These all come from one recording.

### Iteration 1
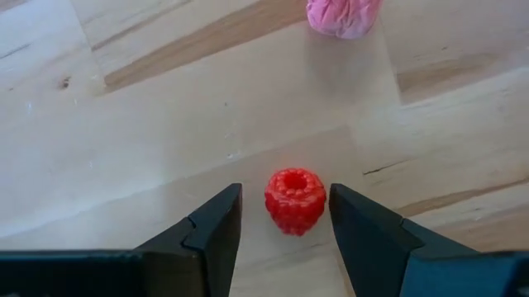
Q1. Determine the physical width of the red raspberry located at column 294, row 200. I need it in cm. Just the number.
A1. 2.3


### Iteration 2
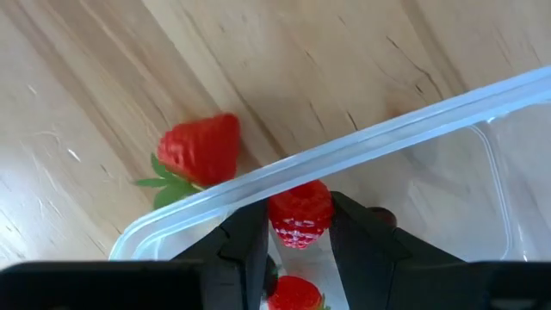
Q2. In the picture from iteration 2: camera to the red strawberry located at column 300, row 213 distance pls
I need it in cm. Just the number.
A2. 9.4

